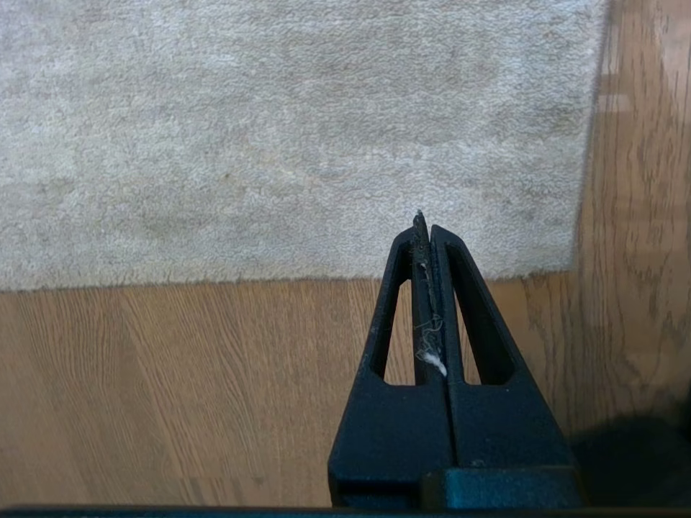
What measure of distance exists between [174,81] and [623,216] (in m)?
0.441

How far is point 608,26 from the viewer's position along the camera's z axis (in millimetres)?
378

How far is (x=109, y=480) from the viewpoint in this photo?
2.128ft

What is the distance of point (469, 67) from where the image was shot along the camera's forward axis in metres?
0.395

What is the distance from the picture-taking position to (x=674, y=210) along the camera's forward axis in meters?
0.423

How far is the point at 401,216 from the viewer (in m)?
0.446

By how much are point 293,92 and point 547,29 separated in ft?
0.733

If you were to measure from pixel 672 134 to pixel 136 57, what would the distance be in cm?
48.9

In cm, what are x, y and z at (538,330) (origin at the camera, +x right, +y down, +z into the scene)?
(21.1, 7.8, 48.8)

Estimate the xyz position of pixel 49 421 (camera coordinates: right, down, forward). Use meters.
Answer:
(-0.377, 0.209, 0.625)

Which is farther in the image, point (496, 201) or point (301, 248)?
point (301, 248)

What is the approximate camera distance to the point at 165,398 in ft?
1.916

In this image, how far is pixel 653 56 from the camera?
0.381 meters

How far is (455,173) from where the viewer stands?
0.422 metres

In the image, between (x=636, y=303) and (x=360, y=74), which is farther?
(x=636, y=303)

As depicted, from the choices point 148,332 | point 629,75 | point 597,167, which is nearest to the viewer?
point 629,75

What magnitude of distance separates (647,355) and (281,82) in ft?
1.552

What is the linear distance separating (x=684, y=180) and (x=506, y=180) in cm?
17.3

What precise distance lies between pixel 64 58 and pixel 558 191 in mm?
465

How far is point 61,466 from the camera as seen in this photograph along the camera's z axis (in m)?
0.652

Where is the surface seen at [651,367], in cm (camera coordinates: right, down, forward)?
(34.1, 12.2, 48.6)

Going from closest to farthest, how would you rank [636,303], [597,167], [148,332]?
1. [597,167]
2. [636,303]
3. [148,332]
